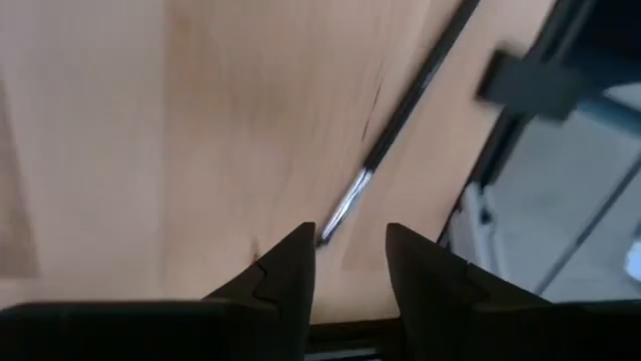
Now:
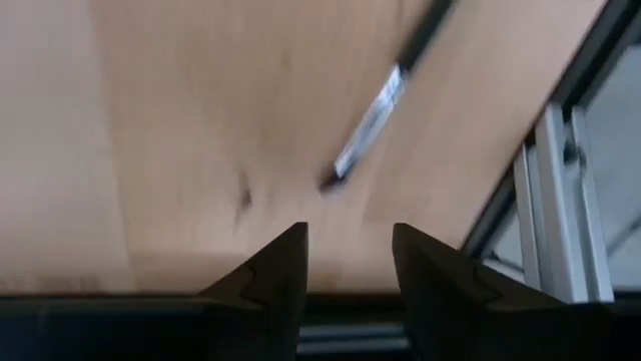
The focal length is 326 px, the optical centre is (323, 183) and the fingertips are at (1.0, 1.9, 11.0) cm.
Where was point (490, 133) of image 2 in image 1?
[430, 203]
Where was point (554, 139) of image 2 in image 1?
[474, 206]
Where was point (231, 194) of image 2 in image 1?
[244, 256]
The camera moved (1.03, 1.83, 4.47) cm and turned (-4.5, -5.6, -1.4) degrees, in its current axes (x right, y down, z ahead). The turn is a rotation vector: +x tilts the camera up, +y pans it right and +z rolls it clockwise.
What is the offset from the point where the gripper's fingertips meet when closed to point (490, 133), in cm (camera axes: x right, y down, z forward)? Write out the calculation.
In image 1: (430, 203)
Lens distortion: small
With the camera's turn undone = (430, 203) rotated by (4.5, 5.6, 1.4) degrees = (466, 181)
Disparity in y = 181 - 133 = 48 px
Pixels from centre = 181 - 183 = -2 px
Depth = (focal length · move down - pixels from centre · move ahead) / disparity = (326 · 1.83 - (-2) · 4.47) / 48 = (596.58 - (-8.94)) / 48 = 605.52 / 48 = 12.6 cm
Right of the camera = (x - centre x) · depth / focal length = (490 - 323) · 12.6 / 326 = 6.5 cm
Down from the camera = (y - centre y) · depth / focal length = (133 - 183) · 12.6 / 326 = -1.9 cm
From the fingertips = (right, down, depth) - fingertips = (6.5, -1.9, 12.6) - (1.0, 1.9, 11.0) = (5.5, -3.8, 1.6) cm
Between the fingers? no
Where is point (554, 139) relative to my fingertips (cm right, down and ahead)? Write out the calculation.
In image 1: (474, 206)
Lens distortion: small
With the camera's turn undone = (474, 206) rotated by (4.5, 5.6, 1.4) degrees = (514, 185)
Disparity in y = 185 - 139 = 46 px
Pixels from centre = 185 - 183 = 2 px
Depth = (focal length · move down - pixels from centre · move ahead) / disparity = (326 · 1.83 - 2 · 4.47) / 46 = (596.58 - 8.94) / 46 = 587.64 / 46 = 12.8 cm
Right of the camera = (x - centre x) · depth / focal length = (554 - 323) · 12.8 / 326 = 9.1 cm
Down from the camera = (y - centre y) · depth / focal length = (139 - 183) · 12.8 / 326 = -1.7 cm
From the fingertips = (right, down, depth) - fingertips = (9.1, -1.7, 12.8) - (1.0, 1.9, 11.0) = (8.1, -3.6, 1.8) cm
Between the fingers? no
